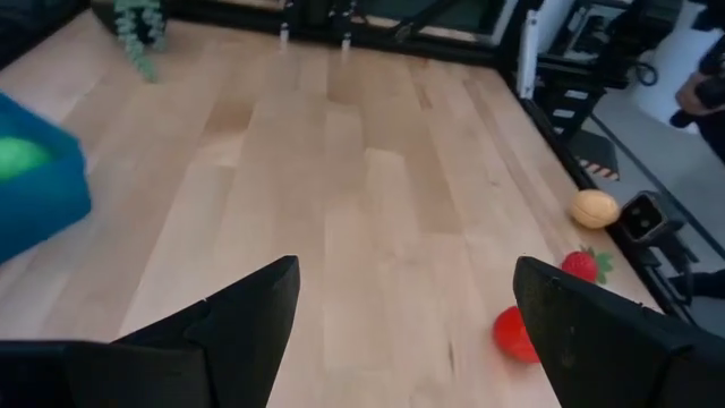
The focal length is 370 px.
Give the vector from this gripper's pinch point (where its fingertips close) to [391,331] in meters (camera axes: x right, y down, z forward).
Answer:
(0.010, 0.077, 0.174)

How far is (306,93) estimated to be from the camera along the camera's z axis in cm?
51.0

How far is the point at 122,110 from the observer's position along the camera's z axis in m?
0.412

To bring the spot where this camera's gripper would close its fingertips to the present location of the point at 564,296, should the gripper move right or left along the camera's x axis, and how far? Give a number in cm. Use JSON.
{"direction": "right", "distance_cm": 3.5}

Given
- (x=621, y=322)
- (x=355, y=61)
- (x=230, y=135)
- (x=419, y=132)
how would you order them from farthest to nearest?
(x=355, y=61) → (x=419, y=132) → (x=230, y=135) → (x=621, y=322)

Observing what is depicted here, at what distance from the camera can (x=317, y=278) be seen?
30.5 centimetres

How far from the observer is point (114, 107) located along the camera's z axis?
0.414m

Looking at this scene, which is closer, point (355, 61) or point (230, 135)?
point (230, 135)

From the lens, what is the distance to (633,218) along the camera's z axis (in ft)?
1.302

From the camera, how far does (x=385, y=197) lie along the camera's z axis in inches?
15.36

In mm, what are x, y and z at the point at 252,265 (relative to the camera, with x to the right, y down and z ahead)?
(-94, 48, 302)

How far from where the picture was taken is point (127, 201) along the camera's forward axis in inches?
12.77

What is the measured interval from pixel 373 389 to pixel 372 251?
121 mm

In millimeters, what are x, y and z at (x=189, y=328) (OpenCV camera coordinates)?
(-31, 21, 63)

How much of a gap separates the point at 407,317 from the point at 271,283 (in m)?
0.219

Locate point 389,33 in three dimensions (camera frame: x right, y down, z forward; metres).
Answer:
(0.042, -0.316, 0.663)

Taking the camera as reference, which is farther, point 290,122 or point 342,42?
point 342,42

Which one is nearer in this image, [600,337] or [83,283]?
[600,337]

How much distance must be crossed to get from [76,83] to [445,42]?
1.936 feet

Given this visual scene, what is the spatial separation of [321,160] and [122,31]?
32.6 cm

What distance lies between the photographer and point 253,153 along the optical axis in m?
0.402

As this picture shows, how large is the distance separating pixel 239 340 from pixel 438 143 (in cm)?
43.6

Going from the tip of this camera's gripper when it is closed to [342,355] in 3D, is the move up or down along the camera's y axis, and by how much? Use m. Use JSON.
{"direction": "down", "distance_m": 0.087}

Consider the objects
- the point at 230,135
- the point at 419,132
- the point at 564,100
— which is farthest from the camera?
the point at 564,100

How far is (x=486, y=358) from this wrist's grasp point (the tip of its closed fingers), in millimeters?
215

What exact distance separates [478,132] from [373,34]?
28.0cm

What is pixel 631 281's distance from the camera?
36.9 centimetres
